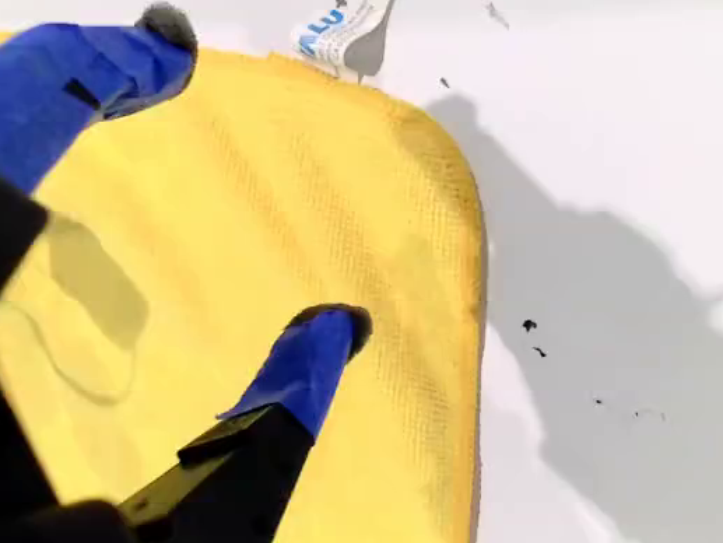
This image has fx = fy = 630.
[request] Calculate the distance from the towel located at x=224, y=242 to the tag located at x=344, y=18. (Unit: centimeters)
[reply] Best guess: 8.9 centimeters.
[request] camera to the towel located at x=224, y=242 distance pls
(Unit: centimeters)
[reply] Looks like 22.8 centimeters.
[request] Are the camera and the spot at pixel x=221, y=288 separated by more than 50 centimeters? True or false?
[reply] false
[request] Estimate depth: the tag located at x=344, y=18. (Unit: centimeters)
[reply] I'd say 18.4 centimeters.
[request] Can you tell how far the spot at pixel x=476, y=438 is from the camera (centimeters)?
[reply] I'd estimate 18.7 centimeters.
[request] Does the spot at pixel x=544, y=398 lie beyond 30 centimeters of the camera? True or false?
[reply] false
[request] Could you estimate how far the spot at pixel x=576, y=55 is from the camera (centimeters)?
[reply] About 15.2 centimeters from the camera.
